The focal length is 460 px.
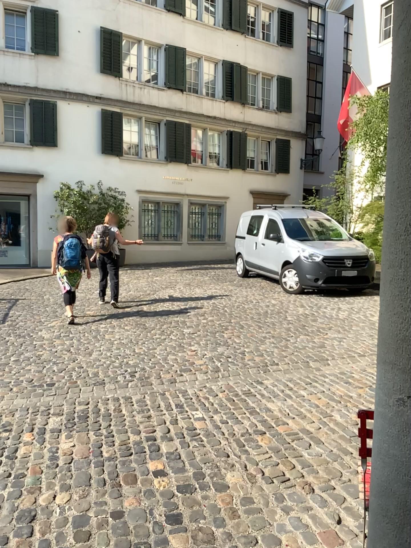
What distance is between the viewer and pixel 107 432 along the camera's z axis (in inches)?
128

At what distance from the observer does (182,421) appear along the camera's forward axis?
3.42 m

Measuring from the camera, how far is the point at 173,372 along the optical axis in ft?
14.8

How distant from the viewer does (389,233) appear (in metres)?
1.13

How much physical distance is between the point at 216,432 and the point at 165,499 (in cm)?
84

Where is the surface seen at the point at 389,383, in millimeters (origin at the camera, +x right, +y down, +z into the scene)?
(456, 276, 1141)

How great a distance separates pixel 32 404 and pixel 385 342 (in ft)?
10.8

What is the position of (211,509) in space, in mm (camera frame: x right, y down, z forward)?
(28, 1211, 2342)

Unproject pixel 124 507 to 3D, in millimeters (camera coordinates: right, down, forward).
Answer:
(-425, 1214, 2369)

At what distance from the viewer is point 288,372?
4461 mm

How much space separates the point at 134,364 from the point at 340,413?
7.10ft

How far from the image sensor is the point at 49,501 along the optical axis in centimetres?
244

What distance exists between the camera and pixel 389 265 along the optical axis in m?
1.13

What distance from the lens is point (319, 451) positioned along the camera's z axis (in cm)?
289

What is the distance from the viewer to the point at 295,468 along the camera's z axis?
2.70 metres

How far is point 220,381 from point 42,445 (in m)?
1.73
